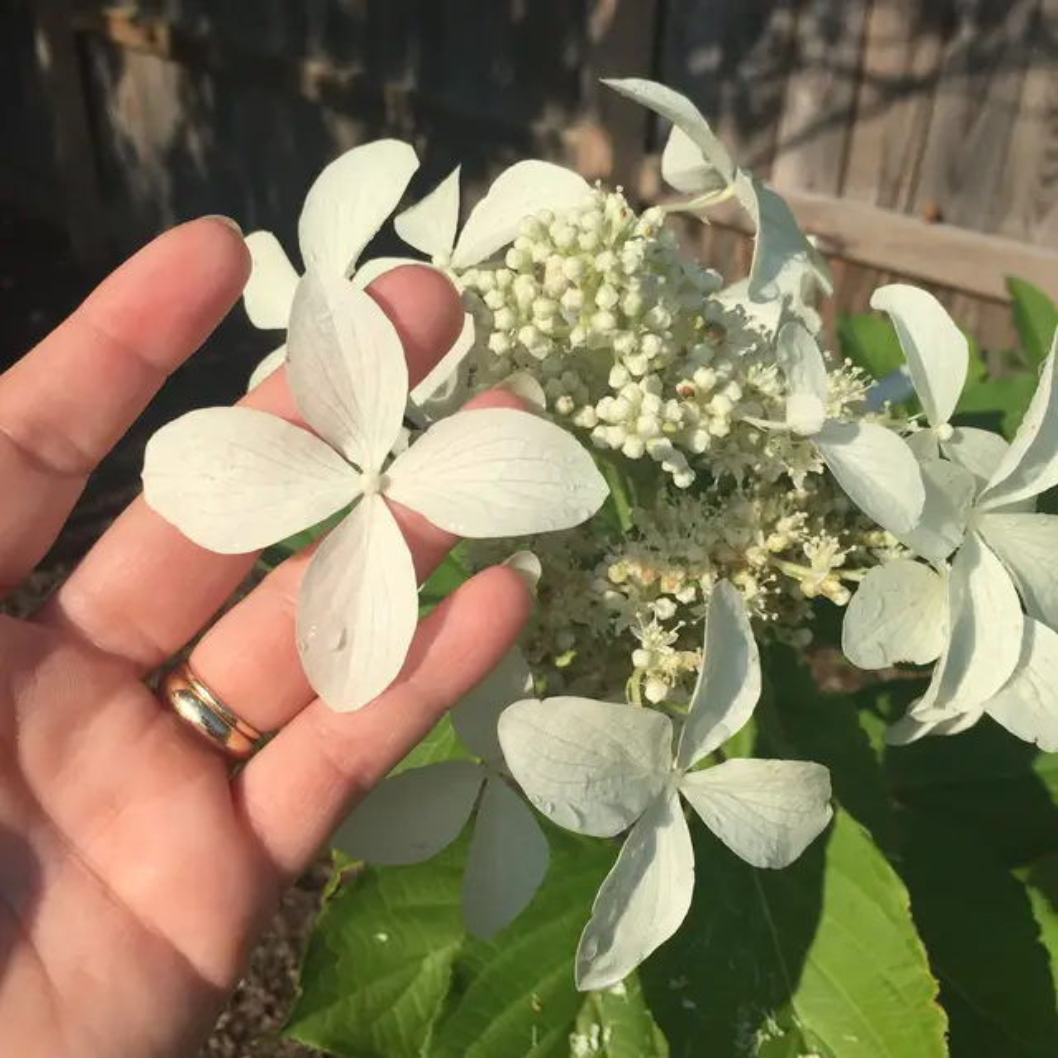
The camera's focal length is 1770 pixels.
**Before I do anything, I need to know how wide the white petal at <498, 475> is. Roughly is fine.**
The breadth of the white petal at <498, 475> is about 2 cm.

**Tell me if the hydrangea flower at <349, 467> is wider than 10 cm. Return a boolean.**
False

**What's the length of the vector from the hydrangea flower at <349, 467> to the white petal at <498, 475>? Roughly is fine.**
The hydrangea flower at <349, 467> and the white petal at <498, 475> are 3 cm apart.

